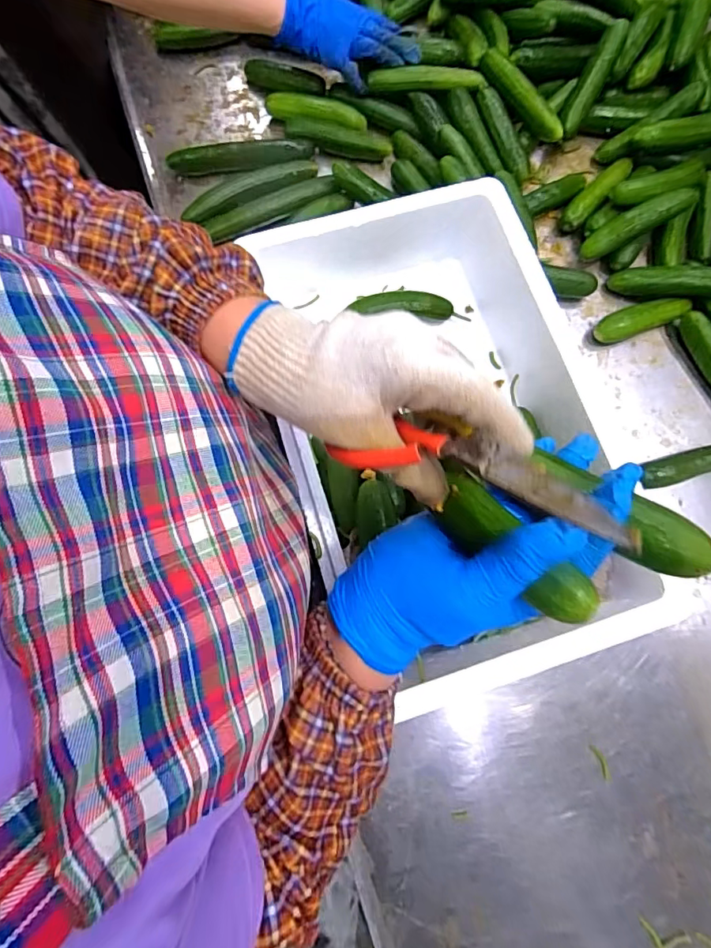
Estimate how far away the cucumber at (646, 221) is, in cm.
53.6
